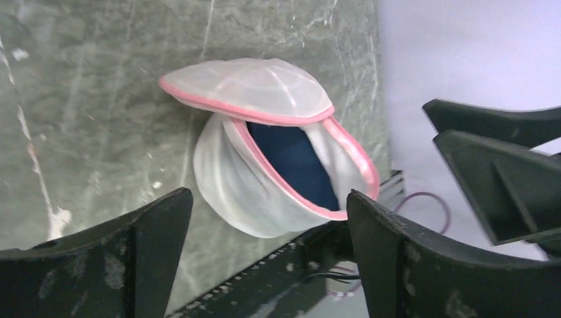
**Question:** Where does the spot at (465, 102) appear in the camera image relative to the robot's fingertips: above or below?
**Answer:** above

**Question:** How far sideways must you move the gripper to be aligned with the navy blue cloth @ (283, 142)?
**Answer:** right 0.3in

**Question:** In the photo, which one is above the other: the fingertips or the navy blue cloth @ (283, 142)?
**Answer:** the navy blue cloth @ (283, 142)

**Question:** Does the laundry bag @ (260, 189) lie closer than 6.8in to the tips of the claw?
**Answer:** yes

